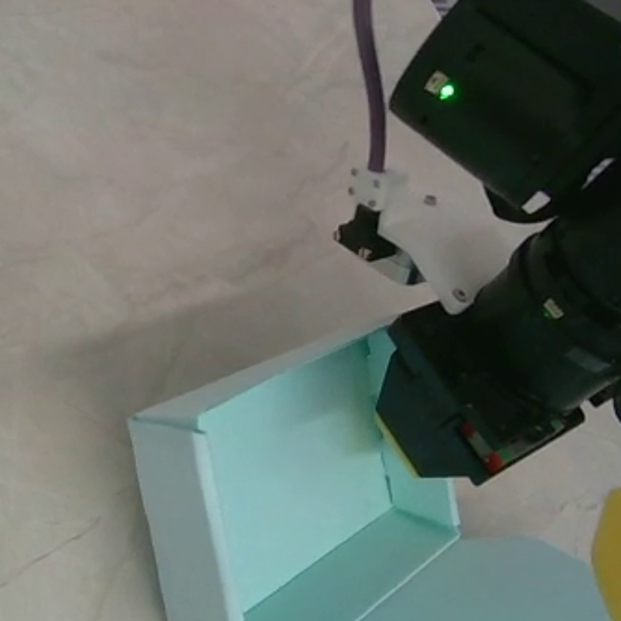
I can touch the pale-blue paper box blank near (320, 575) with my fingertips by moving 0.044 m to the right, 0.201 m down and 0.162 m forward.
